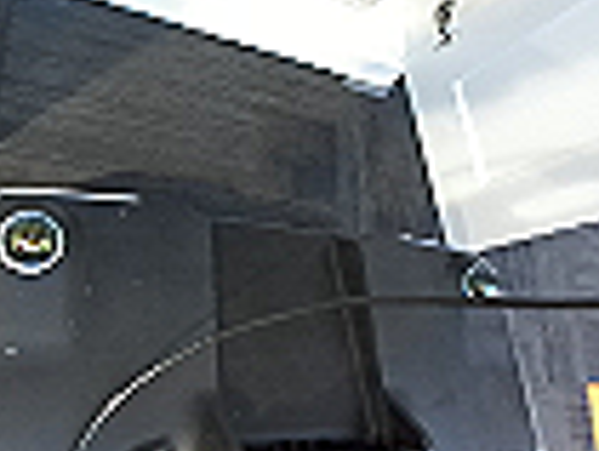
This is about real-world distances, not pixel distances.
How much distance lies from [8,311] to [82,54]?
51.7 cm

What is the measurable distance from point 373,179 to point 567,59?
0.376 meters

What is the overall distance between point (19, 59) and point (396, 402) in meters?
0.682

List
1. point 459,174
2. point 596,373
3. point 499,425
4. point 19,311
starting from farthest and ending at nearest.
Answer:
1. point 596,373
2. point 459,174
3. point 499,425
4. point 19,311

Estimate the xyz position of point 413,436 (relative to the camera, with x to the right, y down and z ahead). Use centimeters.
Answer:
(11.2, 21.0, 51.5)

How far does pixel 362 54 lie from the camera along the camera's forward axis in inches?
39.22

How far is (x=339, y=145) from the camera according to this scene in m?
0.997

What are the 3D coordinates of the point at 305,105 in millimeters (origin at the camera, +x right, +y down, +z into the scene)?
(8, -224, 978)

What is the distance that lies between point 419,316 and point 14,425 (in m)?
0.441

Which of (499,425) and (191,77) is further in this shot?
(191,77)

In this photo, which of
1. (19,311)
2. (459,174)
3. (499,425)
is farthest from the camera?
(459,174)

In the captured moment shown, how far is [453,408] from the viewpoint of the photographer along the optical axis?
1.928ft

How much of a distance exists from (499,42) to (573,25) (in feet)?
0.368

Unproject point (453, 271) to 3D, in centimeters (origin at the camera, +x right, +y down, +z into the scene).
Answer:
(19.3, 5.9, 67.5)

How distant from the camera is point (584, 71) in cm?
72.4

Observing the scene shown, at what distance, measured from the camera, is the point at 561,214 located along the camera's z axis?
720mm

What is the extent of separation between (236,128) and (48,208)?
1.607 feet

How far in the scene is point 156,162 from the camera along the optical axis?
78.6 centimetres

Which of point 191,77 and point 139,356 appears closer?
point 139,356

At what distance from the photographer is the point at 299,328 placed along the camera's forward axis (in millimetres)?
562

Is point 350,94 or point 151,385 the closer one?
point 151,385

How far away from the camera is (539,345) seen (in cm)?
112.8

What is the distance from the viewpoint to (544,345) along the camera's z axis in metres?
1.137
